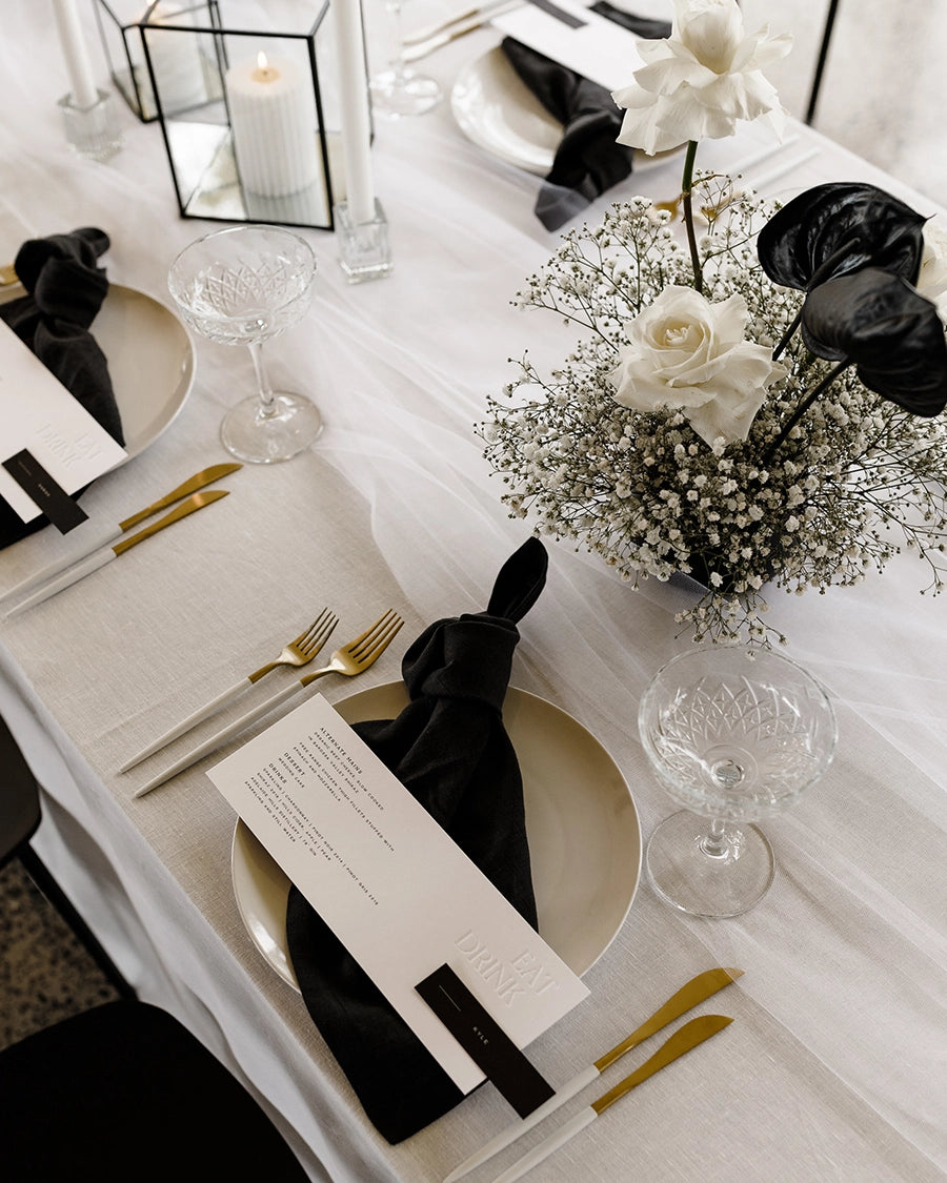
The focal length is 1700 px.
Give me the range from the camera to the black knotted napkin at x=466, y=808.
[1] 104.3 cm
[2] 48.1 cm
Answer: [1]
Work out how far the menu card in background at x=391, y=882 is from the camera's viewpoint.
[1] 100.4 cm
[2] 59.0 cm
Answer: [1]
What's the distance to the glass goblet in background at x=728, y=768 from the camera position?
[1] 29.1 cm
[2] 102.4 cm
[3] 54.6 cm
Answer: [2]
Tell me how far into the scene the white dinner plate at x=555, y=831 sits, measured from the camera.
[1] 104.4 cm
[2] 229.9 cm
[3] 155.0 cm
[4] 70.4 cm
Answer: [1]
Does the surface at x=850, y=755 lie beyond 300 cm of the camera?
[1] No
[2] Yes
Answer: [1]
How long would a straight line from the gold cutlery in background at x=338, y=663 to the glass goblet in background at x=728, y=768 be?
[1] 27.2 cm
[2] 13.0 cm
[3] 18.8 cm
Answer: [1]
